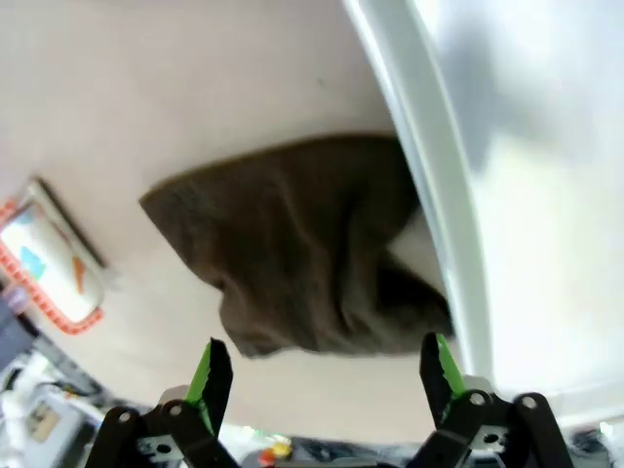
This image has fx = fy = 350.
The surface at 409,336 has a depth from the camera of 0.19 m.
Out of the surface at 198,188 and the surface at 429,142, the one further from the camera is the surface at 198,188.
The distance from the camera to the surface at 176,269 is 0.25 m.
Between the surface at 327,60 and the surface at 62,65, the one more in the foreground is the surface at 327,60.
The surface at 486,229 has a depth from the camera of 0.15 m.
